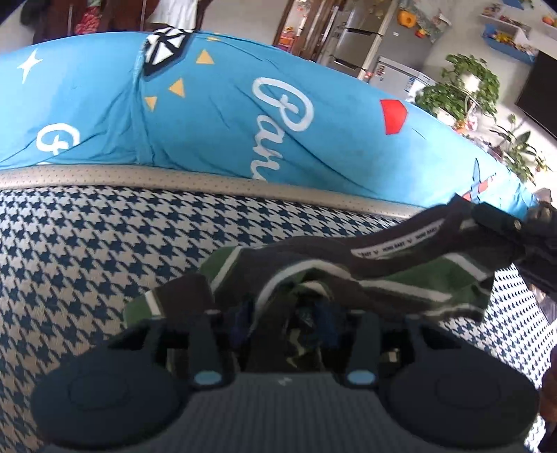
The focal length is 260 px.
1. If you measured straight from the houndstooth cushion seen at 87,251 to the striped garment seen at 400,279 with a ruler, what would you get? Round it.
Roughly 26 centimeters
2. between the surface at 301,32 and the striped garment seen at 400,279 which is further from camera
The surface at 301,32
3. How far away from the viewer does the surface at 209,187 sit? Round it.
Roughly 29 centimeters
